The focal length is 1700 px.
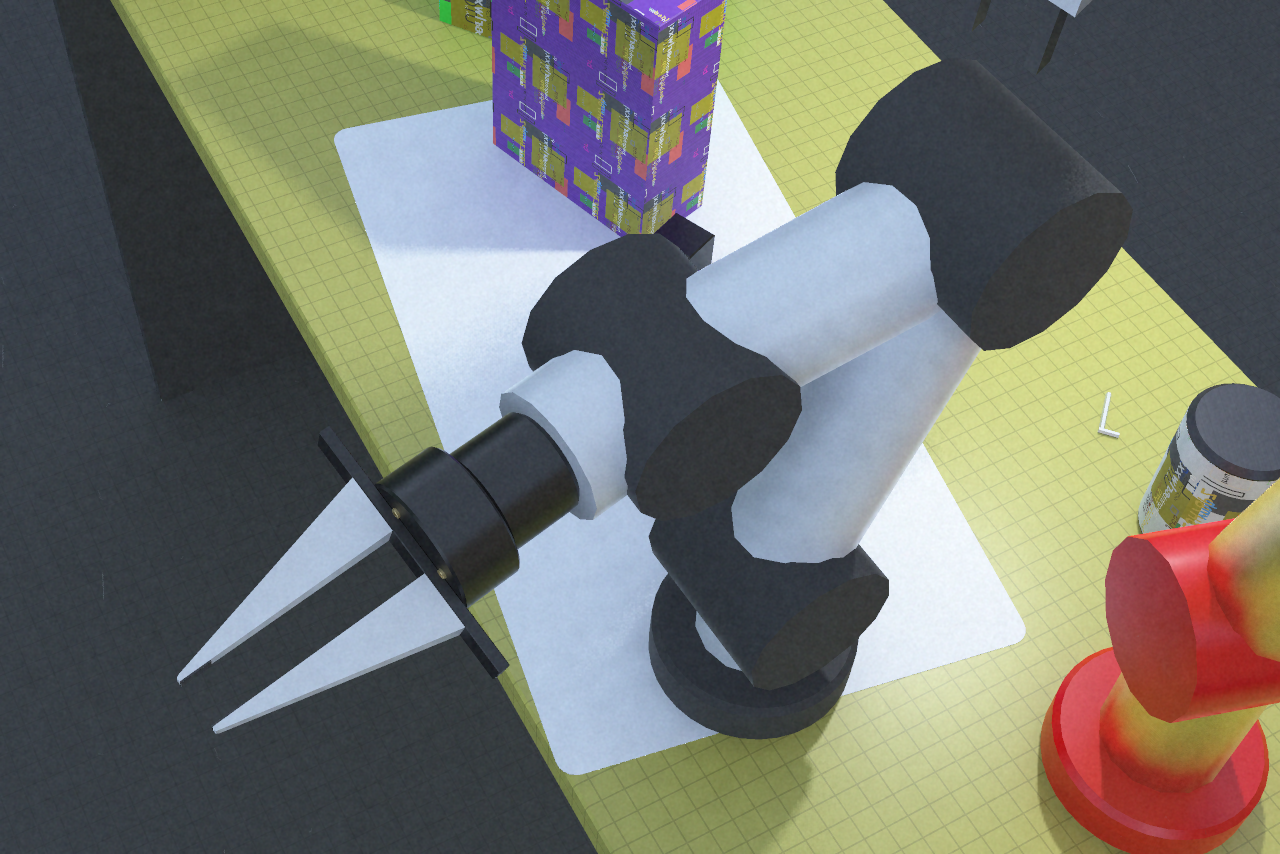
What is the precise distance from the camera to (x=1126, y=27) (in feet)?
8.808

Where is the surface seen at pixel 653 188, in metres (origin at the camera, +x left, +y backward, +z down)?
(-0.009, -1.194, -0.167)

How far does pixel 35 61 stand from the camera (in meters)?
2.490

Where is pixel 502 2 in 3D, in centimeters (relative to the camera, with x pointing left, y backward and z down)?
(9.5, -117.9, -29.4)

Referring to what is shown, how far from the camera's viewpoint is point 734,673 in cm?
98.8

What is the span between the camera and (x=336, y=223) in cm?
123.6

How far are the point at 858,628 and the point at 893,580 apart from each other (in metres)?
0.116

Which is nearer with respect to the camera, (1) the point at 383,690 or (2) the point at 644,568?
(2) the point at 644,568

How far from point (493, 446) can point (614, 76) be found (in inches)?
17.45

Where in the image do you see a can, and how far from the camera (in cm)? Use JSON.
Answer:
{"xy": [1215, 459], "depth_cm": 101.3}

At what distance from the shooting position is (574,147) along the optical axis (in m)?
1.219

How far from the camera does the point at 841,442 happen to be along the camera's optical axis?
0.858m

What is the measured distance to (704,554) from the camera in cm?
93.4

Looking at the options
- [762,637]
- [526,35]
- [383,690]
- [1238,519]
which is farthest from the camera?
[383,690]

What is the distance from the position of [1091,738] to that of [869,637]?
14.6 centimetres

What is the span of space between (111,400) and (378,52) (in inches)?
36.66

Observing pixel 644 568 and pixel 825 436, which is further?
pixel 644 568

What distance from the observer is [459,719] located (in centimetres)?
188.3
